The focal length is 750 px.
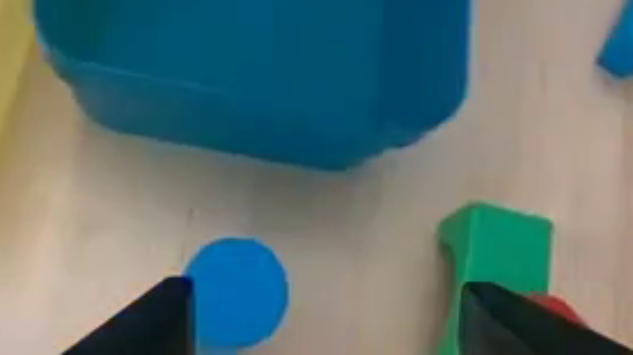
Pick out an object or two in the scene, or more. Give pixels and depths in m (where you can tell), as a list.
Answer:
- blue cylinder block [237, 294]: 0.194 m
- green arch block [487, 269]

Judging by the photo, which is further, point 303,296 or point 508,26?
point 508,26

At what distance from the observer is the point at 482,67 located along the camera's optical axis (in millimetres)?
304

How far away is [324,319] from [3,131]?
129 millimetres

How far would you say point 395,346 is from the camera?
0.860 feet

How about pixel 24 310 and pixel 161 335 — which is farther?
pixel 24 310

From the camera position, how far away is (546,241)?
0.831 ft

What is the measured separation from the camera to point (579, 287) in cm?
28.6

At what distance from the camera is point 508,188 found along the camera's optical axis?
0.290m

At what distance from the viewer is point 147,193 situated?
256mm

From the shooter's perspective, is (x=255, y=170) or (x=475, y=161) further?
(x=475, y=161)

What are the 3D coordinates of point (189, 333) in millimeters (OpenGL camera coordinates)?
(-16, -20, -92)

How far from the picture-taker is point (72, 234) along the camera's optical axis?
0.246 meters

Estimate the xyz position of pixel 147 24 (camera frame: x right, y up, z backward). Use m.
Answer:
(-0.064, 0.057, -0.274)

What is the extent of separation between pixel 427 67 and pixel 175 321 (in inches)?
7.01

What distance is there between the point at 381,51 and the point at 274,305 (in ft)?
0.435

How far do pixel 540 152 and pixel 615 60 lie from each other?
0.166 feet

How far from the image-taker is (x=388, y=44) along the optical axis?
0.291 m
